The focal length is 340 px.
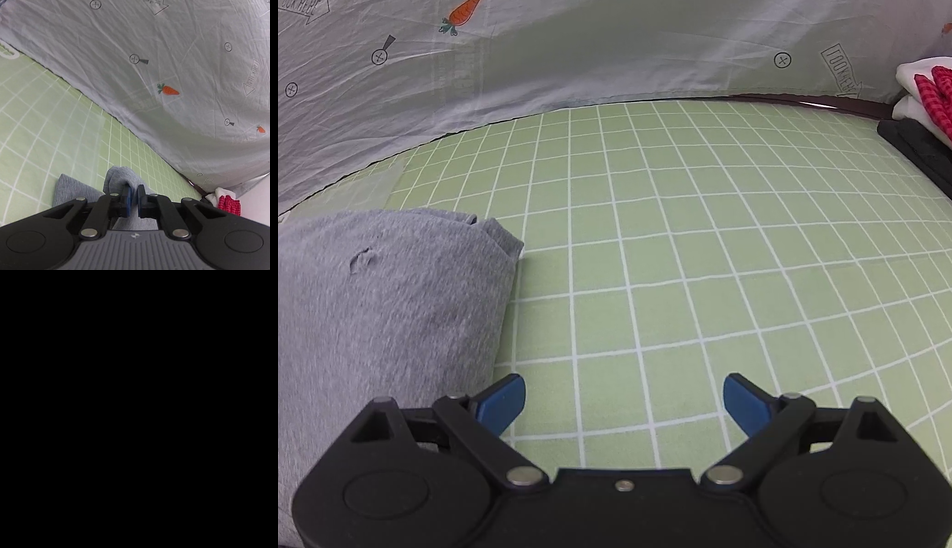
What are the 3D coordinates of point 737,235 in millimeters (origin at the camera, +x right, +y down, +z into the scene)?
(96, -31, 254)

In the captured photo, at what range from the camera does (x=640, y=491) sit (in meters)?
0.050

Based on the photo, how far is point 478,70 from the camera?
0.388 metres

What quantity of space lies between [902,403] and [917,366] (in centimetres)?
3.8

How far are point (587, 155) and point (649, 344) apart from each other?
0.751 feet

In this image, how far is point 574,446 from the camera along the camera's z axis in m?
0.160

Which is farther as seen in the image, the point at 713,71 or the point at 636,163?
the point at 713,71

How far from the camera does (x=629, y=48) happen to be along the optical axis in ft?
1.293

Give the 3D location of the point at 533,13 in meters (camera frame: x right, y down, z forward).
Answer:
(-0.108, -0.338, 0.336)

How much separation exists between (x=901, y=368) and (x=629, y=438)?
191 millimetres

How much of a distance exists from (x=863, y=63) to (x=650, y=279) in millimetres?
517

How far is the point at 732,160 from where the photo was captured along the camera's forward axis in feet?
1.072

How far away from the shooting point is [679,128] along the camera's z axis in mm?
378

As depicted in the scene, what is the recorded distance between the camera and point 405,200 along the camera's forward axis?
12.83 inches

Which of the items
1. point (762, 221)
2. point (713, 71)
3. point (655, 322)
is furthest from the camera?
point (713, 71)

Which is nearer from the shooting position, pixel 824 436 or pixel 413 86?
pixel 824 436

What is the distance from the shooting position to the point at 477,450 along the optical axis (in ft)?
0.198

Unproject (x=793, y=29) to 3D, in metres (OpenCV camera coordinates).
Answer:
(0.242, -0.346, 0.336)

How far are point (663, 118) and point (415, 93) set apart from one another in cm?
36.1

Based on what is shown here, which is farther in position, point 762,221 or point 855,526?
point 762,221

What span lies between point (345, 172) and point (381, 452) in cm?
56.4

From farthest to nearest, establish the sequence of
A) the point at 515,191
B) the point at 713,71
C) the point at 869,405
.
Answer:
the point at 713,71, the point at 515,191, the point at 869,405

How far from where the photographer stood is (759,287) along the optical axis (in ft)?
0.722
